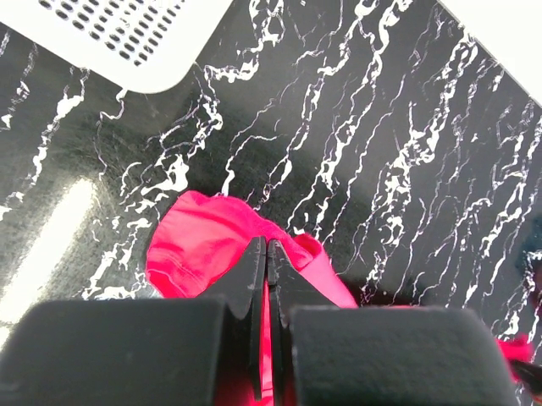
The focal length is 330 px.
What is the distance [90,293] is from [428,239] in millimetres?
448

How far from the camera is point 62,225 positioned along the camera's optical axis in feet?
1.067

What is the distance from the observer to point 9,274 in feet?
1.024

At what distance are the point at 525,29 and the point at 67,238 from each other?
63.9 centimetres

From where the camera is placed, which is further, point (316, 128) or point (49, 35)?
point (316, 128)

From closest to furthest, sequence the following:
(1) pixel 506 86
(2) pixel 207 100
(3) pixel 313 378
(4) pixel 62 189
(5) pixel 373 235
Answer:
(3) pixel 313 378
(4) pixel 62 189
(2) pixel 207 100
(5) pixel 373 235
(1) pixel 506 86

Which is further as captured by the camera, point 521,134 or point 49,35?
point 521,134

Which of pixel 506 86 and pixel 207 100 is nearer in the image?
pixel 207 100

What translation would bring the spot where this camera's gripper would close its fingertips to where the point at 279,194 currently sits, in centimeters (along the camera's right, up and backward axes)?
(1.1, 3.3, -25.4)

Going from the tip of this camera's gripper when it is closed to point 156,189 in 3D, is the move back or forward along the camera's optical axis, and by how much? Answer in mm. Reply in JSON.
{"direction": "forward", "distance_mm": 205}

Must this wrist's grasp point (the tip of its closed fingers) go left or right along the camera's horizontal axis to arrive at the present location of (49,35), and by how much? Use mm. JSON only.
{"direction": "left", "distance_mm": 155}

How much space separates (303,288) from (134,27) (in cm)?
35.4

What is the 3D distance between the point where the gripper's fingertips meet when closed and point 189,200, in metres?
0.224

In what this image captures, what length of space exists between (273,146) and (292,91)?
73 millimetres

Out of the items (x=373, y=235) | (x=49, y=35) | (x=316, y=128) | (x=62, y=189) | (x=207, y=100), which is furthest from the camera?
(x=373, y=235)

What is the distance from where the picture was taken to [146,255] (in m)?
0.350

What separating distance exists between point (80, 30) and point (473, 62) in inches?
20.98

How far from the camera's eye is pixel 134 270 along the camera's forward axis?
0.350m

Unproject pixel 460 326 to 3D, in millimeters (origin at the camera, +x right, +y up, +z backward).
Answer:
(18, -12, -32)

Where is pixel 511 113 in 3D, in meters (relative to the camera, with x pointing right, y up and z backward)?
(0.394, 0.152, -0.537)

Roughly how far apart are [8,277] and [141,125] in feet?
0.636

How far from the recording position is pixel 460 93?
1.630ft

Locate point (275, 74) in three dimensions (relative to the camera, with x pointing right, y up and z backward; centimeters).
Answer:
(0.4, 15.9, -39.5)

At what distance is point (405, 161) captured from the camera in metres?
0.466

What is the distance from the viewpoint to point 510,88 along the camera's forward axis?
53.3cm

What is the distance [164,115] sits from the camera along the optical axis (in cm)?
35.4

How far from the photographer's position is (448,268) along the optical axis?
0.503 metres
